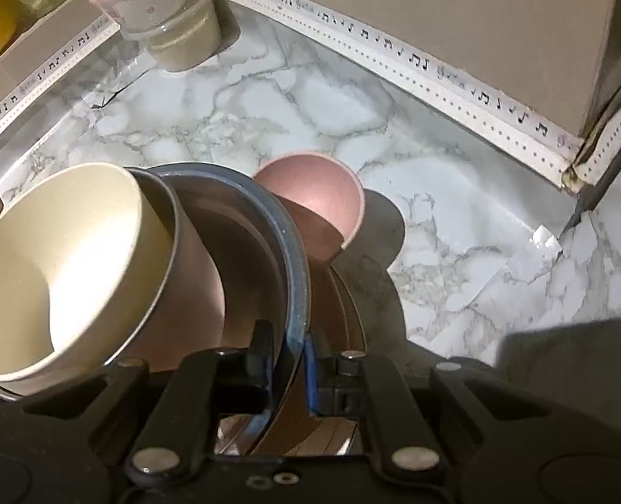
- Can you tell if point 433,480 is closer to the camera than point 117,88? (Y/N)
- Y
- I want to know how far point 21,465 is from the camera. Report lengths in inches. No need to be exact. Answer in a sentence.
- Point 21,465 appears at a camera distance of 2 inches.
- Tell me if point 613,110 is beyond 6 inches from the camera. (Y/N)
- Y
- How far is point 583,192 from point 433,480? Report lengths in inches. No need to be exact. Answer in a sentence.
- The estimated distance from point 433,480 to point 583,192 is 9 inches.
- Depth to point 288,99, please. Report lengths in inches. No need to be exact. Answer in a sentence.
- In this image, the depth of point 288,99 is roughly 15 inches.
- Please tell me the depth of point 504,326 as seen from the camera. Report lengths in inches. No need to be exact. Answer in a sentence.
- Point 504,326 sits 10 inches from the camera.
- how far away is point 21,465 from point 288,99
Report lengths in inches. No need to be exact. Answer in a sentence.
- The direct distance between point 288,99 and point 21,465 works out to 15 inches.
